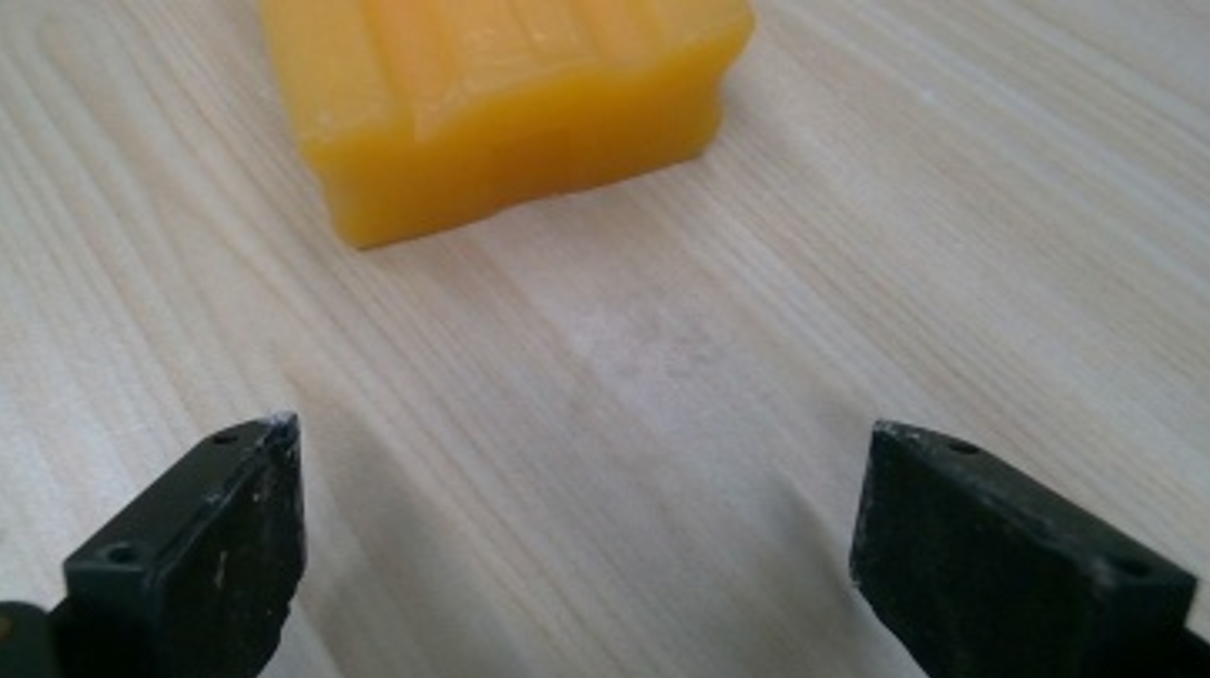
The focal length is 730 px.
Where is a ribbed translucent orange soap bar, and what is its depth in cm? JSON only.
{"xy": [476, 105], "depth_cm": 10.6}
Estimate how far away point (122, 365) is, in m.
0.12
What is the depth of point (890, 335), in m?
0.12
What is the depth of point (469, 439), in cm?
11.8
